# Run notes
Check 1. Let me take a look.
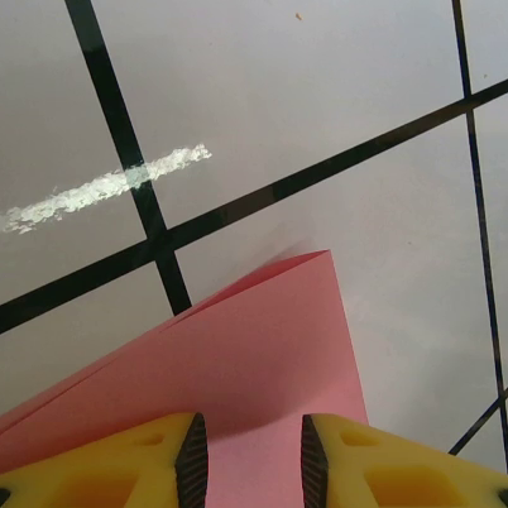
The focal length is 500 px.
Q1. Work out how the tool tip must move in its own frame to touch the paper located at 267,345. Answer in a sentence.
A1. The end effector reaches the paper located at 267,345 with its fingertips after moving 0.1 inches right, 0.4 inches up and 0.5 inches forward.

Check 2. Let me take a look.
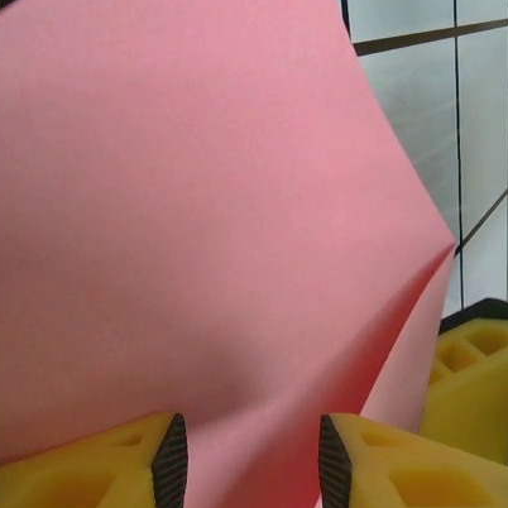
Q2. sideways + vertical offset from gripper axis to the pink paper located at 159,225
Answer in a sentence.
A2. To face the pink paper located at 159,225 head-on, the hand should translate 0.7 inches left and 1.4 inches up.

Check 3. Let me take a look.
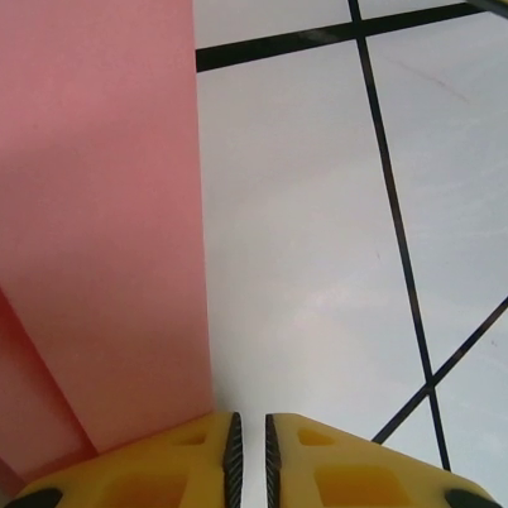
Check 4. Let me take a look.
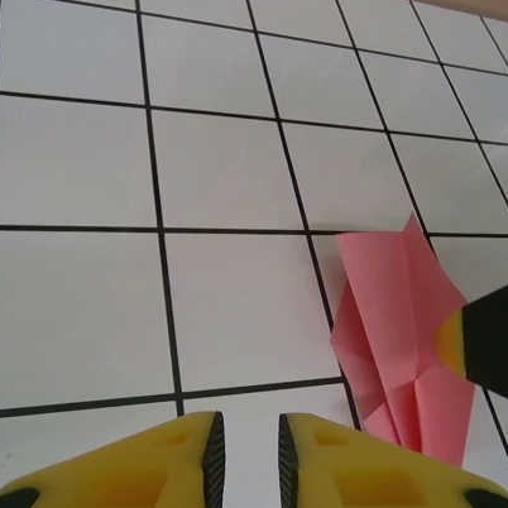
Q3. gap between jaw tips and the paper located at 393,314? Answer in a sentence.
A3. The separation between the fingertips and the paper located at 393,314 measures 8.9 inches.

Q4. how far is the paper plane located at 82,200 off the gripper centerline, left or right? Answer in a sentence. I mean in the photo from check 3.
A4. The TCP must translate sideways to align with the paper plane located at 82,200, by 0.9 inches left.

